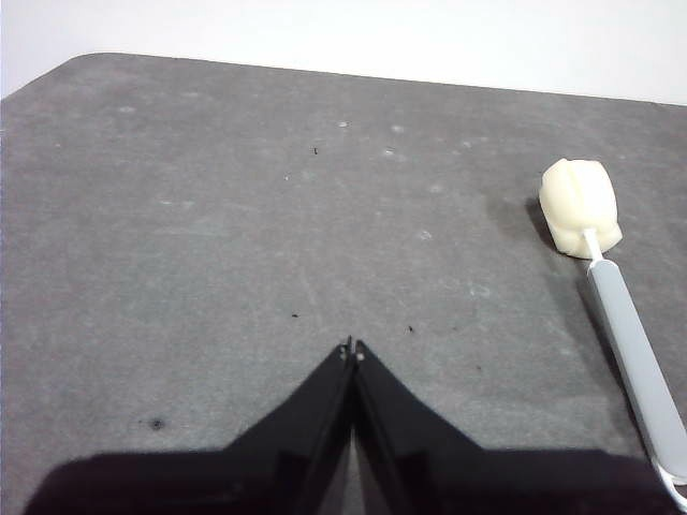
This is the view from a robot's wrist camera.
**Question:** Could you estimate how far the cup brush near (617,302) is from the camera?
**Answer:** 12.3 in

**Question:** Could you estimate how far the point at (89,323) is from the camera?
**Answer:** 11.0 in

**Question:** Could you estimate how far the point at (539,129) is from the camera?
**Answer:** 24.2 in

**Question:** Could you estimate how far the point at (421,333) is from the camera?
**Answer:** 11.7 in

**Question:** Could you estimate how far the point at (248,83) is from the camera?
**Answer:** 25.5 in

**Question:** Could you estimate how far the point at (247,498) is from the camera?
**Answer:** 2.1 in

